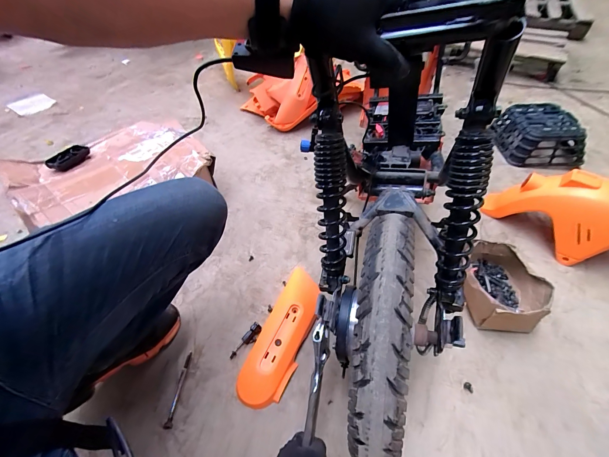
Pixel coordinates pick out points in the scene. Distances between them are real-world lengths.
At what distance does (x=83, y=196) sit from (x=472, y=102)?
847 millimetres

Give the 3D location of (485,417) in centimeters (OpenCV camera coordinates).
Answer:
(35.7, 37.3, 56.1)

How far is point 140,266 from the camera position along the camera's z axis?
395 millimetres

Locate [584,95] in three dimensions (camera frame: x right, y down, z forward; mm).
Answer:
(1484, -706, 1508)

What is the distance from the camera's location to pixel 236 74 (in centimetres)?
157.2

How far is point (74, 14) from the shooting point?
230mm

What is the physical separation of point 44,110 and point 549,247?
7.561 ft

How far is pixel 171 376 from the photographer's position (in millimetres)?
617

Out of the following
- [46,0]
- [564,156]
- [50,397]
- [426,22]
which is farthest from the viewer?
[564,156]

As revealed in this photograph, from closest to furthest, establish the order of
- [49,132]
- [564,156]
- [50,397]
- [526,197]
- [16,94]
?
[50,397]
[526,197]
[564,156]
[49,132]
[16,94]

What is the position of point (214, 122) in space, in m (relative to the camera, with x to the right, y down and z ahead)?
(-0.431, -0.506, 1.353)

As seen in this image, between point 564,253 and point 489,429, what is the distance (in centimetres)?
53.6

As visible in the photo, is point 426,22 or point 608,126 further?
point 608,126

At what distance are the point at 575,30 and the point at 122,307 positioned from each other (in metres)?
2.97

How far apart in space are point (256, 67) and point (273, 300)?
0.55 m

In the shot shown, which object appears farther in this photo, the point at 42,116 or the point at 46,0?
the point at 42,116

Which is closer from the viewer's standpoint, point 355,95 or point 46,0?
point 46,0

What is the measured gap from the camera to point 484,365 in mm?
619

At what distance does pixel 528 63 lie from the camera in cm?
160.0

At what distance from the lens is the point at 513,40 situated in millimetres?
281

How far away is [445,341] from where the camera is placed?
42.1 centimetres

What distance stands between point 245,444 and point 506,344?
0.60 meters

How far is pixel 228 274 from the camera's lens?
782mm
